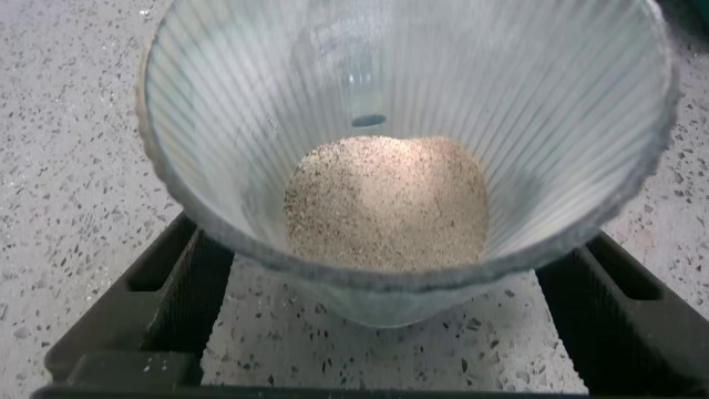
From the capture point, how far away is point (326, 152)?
173 millimetres

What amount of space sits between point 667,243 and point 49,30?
36.4 centimetres

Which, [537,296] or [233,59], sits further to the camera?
[537,296]

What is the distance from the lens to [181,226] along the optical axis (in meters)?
0.091

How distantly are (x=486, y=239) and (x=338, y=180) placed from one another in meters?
0.069

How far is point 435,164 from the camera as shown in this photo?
0.164 m

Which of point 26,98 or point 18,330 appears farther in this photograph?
point 26,98

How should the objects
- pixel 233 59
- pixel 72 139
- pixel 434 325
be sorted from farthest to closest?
pixel 72 139
pixel 434 325
pixel 233 59

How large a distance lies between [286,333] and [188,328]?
0.215 feet

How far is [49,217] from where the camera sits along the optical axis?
17.2cm

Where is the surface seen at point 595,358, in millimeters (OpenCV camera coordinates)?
(56, 36, 80)

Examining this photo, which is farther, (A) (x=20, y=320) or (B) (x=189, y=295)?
(A) (x=20, y=320)

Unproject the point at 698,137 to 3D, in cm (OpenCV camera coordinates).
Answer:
(16.1, -2.8, 16.3)

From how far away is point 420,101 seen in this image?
6.09 inches

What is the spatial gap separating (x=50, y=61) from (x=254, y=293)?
207 mm

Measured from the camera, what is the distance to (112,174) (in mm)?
181

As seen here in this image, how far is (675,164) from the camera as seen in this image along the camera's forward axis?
0.159 meters

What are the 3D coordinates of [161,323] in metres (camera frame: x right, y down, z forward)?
(-0.036, 0.024, 0.070)

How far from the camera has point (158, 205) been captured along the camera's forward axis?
17.1 centimetres

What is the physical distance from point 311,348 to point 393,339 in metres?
0.032

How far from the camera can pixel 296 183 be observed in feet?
0.549

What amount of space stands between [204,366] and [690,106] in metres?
0.248

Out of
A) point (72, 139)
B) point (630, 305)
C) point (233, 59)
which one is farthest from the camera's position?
point (72, 139)
